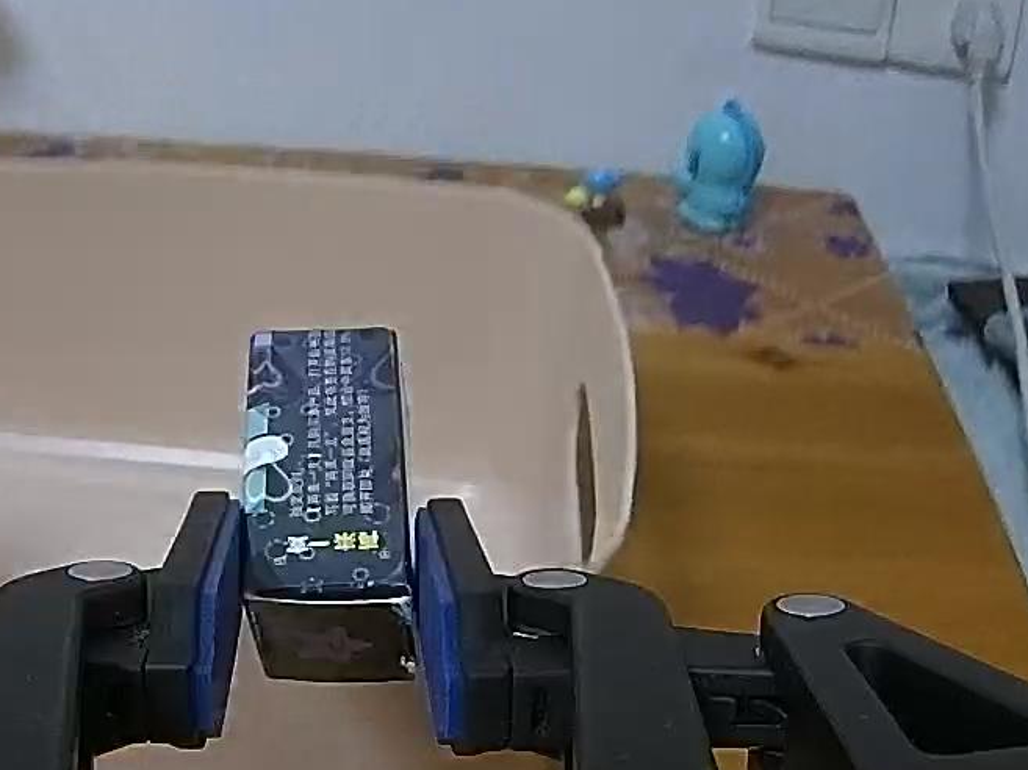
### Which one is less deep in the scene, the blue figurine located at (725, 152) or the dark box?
the dark box

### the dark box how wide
19 millimeters

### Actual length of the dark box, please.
43 millimeters

